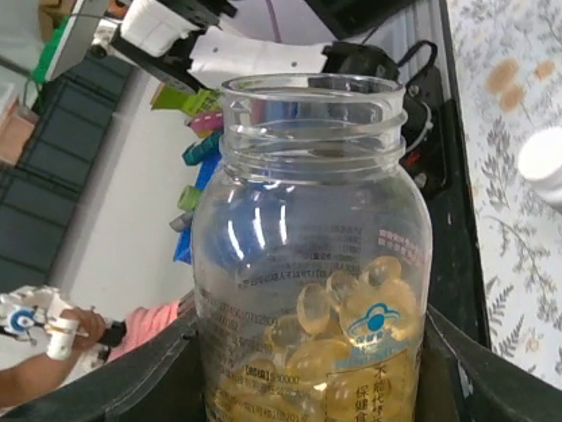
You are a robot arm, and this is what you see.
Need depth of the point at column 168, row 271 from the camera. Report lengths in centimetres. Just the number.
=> 245.4
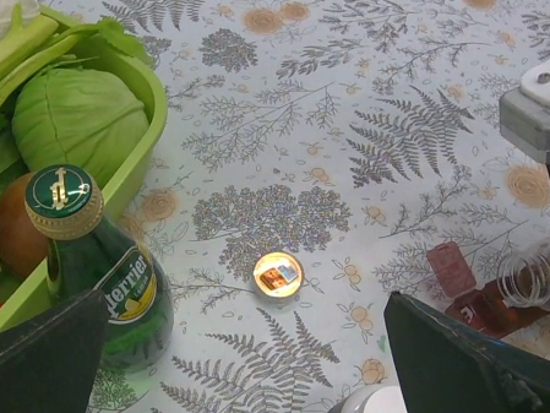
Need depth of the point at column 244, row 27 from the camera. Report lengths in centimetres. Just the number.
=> 51.9
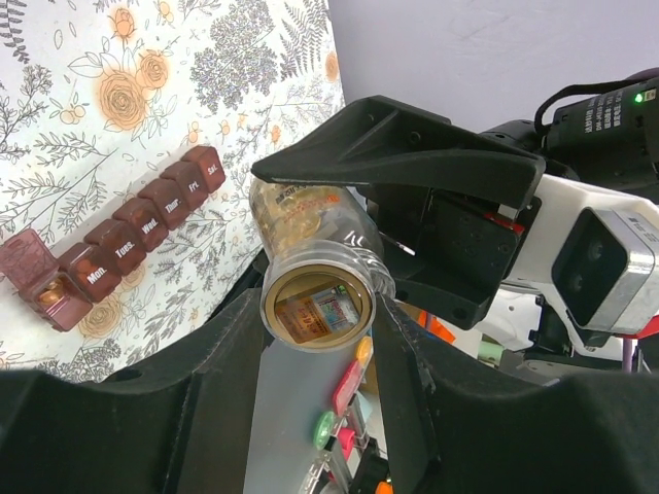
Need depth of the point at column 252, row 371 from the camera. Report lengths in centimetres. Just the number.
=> 12.4
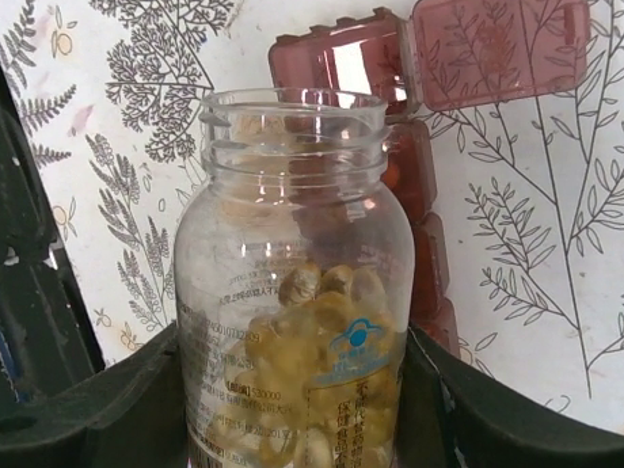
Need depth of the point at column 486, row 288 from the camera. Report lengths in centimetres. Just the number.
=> 17.0
